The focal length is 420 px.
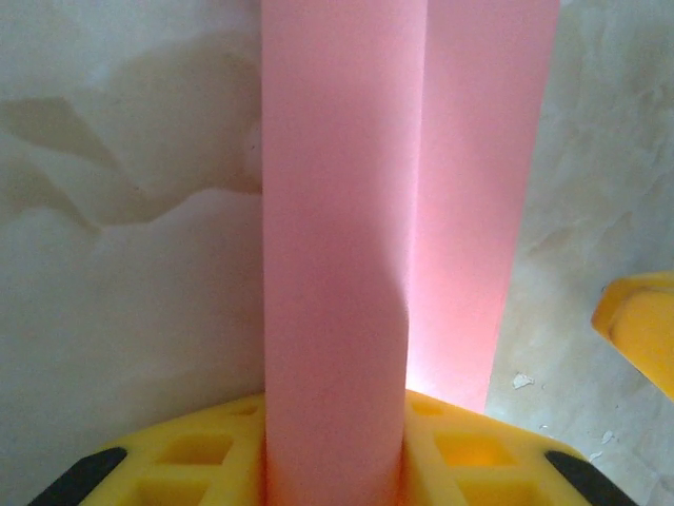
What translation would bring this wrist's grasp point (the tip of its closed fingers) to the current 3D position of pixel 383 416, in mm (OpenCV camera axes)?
(8, -9, -29)

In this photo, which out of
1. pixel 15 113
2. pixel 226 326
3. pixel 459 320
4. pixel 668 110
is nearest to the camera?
pixel 15 113

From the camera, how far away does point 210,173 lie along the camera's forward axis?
0.073m

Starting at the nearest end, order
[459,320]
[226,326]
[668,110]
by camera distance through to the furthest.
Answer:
[226,326] → [459,320] → [668,110]

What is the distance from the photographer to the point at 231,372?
8.4 cm

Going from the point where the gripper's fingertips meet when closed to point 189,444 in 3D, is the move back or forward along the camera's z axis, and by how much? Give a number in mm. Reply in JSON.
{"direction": "back", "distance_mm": 23}

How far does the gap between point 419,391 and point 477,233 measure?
0.045 m

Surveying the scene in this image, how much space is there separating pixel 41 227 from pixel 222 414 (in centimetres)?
4.3

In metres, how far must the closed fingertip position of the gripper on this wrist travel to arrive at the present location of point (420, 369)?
0.028

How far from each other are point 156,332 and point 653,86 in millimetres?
170

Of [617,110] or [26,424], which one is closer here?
[26,424]

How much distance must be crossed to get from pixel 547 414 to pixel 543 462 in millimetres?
106

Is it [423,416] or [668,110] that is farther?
[668,110]

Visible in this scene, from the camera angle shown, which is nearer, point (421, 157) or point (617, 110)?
point (421, 157)

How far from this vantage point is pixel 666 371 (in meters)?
0.087

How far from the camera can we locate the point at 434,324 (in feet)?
0.351

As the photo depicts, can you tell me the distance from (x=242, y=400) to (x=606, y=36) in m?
0.140

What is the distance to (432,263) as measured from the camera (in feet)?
0.336

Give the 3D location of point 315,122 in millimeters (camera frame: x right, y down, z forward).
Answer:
(-2, -18, 56)

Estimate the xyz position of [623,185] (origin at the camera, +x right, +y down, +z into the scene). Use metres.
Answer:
(0.102, -0.025, 0.142)

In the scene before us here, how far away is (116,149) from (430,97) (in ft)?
0.211

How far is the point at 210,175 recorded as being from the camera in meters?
0.073

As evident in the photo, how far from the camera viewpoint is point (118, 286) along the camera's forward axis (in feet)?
0.229

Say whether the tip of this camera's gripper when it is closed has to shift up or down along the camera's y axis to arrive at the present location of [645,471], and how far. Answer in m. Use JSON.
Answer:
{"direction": "down", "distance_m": 0.078}

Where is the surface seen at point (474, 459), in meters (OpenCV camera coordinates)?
(0.025, 0.035, 0.071)

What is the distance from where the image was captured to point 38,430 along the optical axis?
0.068 meters

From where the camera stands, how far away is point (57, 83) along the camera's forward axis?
0.060 meters
